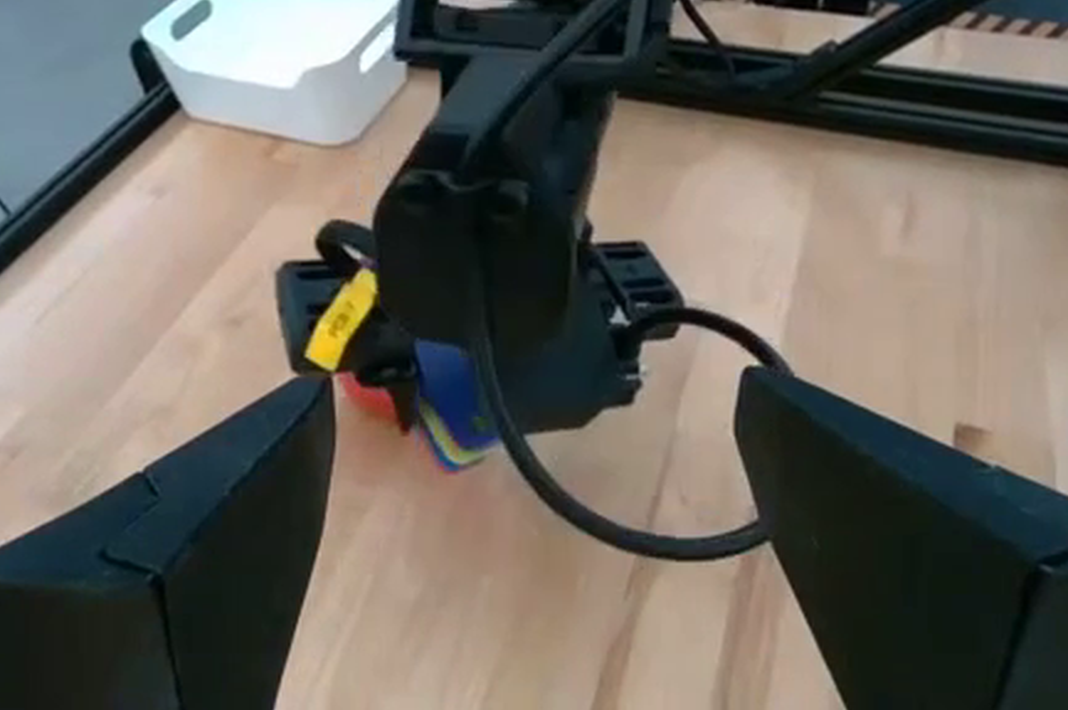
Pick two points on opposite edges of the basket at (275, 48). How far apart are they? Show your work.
Physical size: about 22.4 cm
Opposite edges: (141, 34), (405, 67)
Apparent size = sqrt((405 - 141)^2 + (67 - 34)^2) = 266 px
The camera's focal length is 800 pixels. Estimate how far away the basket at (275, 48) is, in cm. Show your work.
Depth = focal length * physical size / apparent size = 800 * 22.4 / 266 = 67.4 cm
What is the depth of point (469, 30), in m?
0.245
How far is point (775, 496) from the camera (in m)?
0.095
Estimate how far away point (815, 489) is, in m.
0.086
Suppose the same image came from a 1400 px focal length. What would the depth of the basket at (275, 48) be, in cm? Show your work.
Depth = focal length * physical size / apparent size = 1400 * 22.4 / 266 = 117.9 cm
